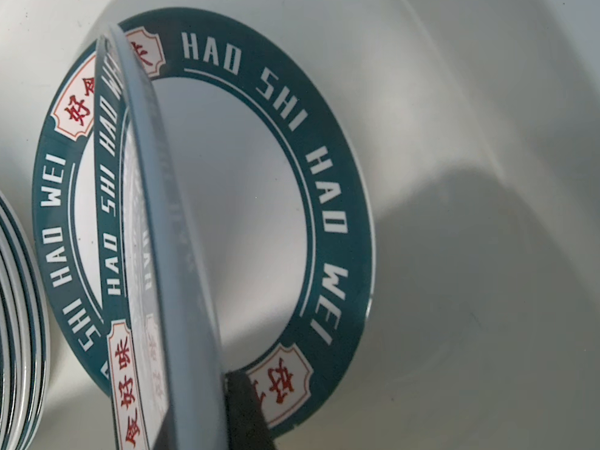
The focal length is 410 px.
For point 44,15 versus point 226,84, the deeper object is point 44,15.
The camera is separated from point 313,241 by 16.7 cm.
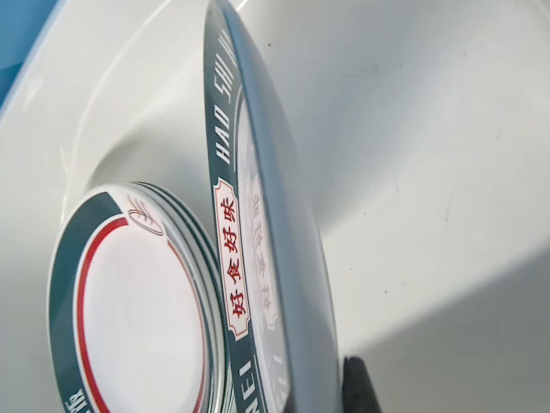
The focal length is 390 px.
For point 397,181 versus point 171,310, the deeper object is point 171,310.
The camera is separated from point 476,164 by 17.3 cm.
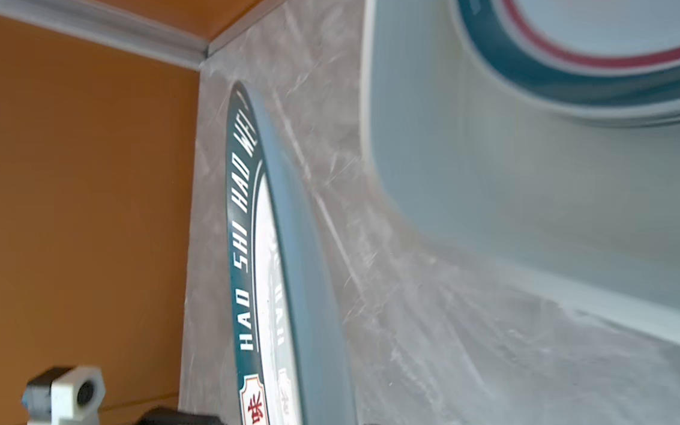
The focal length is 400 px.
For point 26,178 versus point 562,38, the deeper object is point 26,178.
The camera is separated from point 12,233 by 63.6 cm.
